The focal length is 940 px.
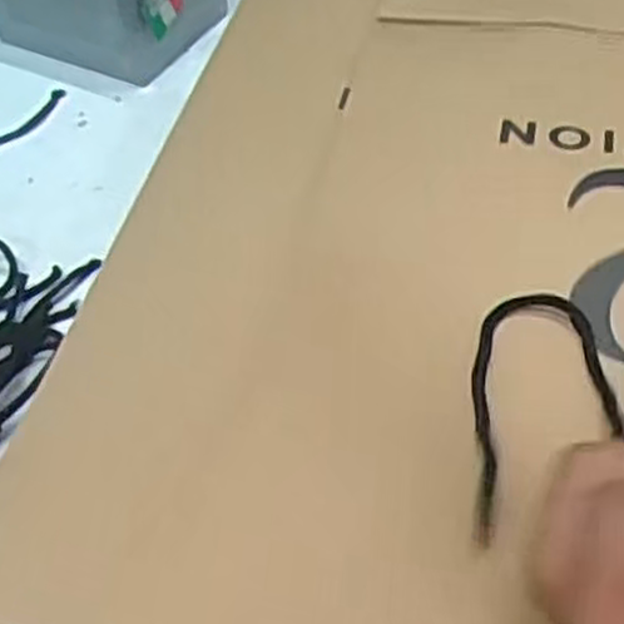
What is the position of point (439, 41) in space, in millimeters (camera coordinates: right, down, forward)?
(65, -139, 474)

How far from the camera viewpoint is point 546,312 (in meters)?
0.346

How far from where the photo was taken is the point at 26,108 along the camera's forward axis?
619 mm

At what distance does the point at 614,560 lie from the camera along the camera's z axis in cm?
19.3

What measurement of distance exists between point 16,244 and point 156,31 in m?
0.173

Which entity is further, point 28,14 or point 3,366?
point 28,14

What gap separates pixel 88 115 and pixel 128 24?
0.063m

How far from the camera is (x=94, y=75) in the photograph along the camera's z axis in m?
0.621

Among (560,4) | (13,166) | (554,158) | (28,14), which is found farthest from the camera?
(28,14)

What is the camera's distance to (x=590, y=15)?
1.479 feet

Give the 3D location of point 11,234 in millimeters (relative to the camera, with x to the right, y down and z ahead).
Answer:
(-166, -43, 522)

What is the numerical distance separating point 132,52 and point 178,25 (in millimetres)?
35

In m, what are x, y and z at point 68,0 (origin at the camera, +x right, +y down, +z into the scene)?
(-0.155, -0.198, 0.592)

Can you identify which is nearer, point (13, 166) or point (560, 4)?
point (560, 4)

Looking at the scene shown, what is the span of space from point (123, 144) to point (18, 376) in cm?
17.6

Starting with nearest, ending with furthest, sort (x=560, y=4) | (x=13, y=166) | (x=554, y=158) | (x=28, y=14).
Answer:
(x=554, y=158), (x=560, y=4), (x=13, y=166), (x=28, y=14)

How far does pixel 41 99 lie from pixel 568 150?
366mm

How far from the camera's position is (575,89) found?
460 millimetres

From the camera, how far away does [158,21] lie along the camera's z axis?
59.1 cm

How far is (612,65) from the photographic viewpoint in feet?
1.485

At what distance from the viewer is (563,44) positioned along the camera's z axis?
1.494 feet

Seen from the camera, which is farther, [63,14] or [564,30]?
[63,14]

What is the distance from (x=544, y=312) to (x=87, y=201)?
296 millimetres
